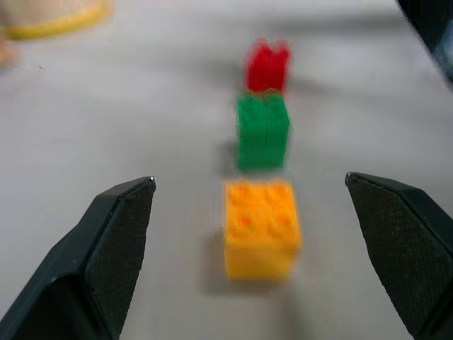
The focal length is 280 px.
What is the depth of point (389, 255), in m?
0.076
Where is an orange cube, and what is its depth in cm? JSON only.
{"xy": [263, 234], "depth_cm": 10.9}
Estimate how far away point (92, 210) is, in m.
0.070
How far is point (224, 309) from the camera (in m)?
0.119
